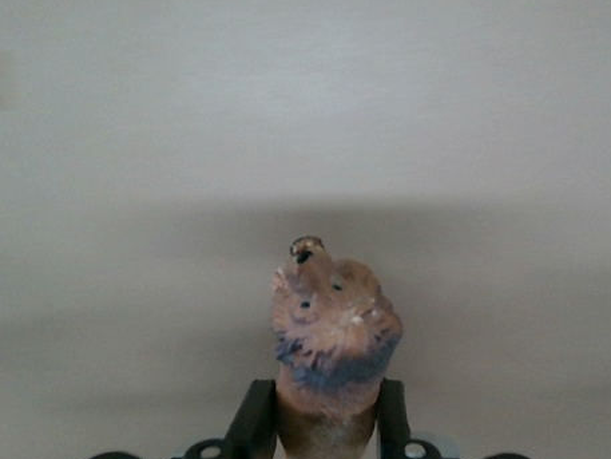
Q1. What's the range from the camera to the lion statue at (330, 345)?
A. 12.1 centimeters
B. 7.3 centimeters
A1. A.

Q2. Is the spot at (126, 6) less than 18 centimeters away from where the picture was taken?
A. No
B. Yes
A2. A.

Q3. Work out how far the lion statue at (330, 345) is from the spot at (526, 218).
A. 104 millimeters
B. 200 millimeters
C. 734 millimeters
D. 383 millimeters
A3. B.

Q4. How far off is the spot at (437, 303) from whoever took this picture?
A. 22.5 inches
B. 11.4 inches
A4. B.

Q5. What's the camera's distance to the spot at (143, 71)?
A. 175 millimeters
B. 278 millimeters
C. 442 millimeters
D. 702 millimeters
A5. B.

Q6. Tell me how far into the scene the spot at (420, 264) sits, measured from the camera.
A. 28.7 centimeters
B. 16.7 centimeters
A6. A.

